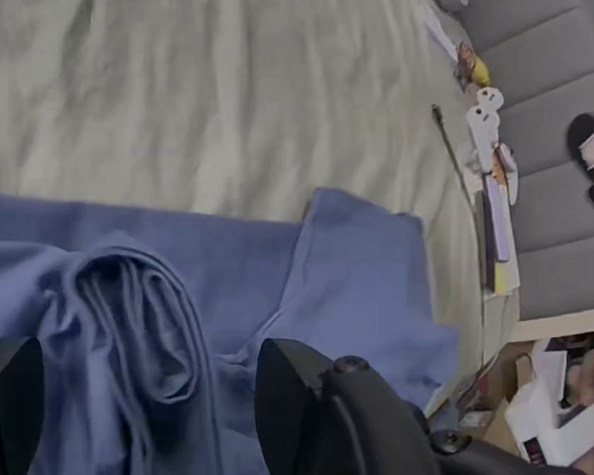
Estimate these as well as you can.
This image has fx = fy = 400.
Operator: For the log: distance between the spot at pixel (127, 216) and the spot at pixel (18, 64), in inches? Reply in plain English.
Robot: Estimated: 3.6 inches.
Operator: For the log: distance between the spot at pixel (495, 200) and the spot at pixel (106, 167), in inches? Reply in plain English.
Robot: Estimated: 29.9 inches.
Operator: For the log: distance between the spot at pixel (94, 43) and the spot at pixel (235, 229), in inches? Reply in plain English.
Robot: Estimated: 5.3 inches.
